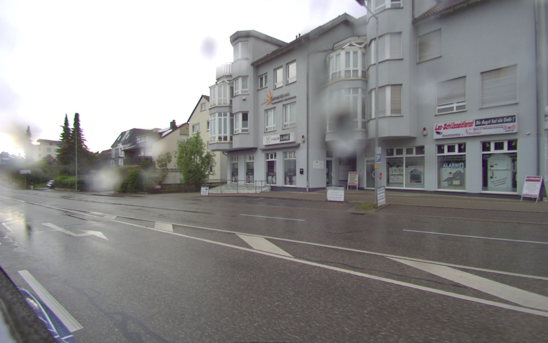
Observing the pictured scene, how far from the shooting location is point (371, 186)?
19408 mm

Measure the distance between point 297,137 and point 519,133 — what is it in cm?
1129

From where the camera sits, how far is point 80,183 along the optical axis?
39529 mm

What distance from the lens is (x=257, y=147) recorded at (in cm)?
2261

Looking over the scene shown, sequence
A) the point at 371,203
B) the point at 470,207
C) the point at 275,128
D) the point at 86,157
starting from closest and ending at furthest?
the point at 470,207 → the point at 371,203 → the point at 275,128 → the point at 86,157

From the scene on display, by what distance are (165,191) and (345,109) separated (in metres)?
21.5

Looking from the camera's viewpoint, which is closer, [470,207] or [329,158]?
[470,207]

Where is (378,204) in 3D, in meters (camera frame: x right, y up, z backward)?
(4.69, -1.41, -12.32)

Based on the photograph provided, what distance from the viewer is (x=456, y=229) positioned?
14.6m

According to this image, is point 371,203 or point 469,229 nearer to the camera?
point 371,203

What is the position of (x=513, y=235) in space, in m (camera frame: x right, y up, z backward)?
(10.94, -2.85, -12.76)

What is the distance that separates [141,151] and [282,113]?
36.6 m

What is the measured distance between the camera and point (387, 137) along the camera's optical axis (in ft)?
52.7

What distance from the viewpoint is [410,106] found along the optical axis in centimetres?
1557

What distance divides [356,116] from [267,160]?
25.5 ft

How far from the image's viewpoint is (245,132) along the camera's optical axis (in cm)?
2264

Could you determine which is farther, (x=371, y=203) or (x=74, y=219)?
(x=371, y=203)

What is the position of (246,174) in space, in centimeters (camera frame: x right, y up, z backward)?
(-195, -30, -2414)

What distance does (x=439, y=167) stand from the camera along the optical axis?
1532 centimetres

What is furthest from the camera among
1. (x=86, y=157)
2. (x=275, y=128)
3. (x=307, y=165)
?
(x=86, y=157)

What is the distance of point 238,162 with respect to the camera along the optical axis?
24943 millimetres

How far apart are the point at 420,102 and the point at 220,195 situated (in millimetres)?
15124

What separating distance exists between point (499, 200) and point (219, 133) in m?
19.0
